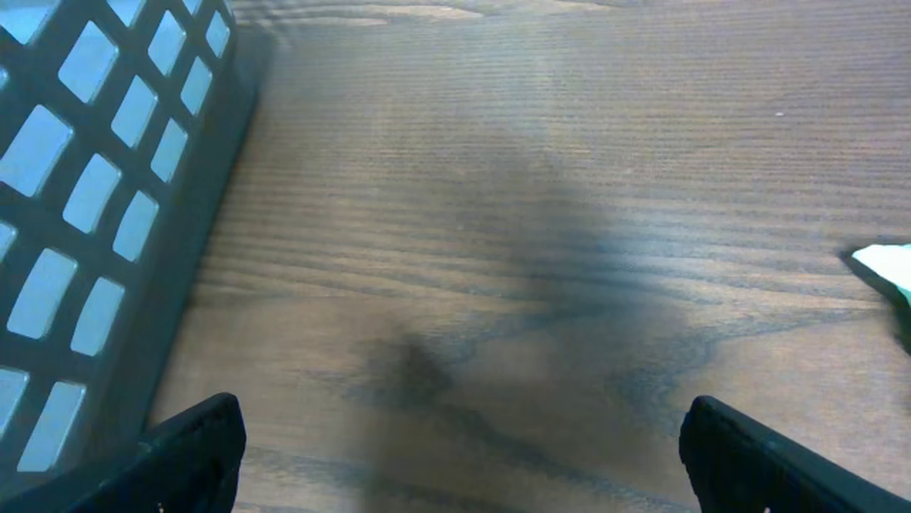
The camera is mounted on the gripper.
(1) what move, relative to the hand itself, reaches the grey basket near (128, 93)
A. right by 0.12 meters, down by 0.05 meters, forward by 0.10 meters
B. right by 0.12 meters, up by 0.05 meters, forward by 0.10 meters
C. left by 0.12 meters, up by 0.05 meters, forward by 0.10 meters
D. left by 0.12 meters, down by 0.05 meters, forward by 0.10 meters
Solution: C. left by 0.12 meters, up by 0.05 meters, forward by 0.10 meters
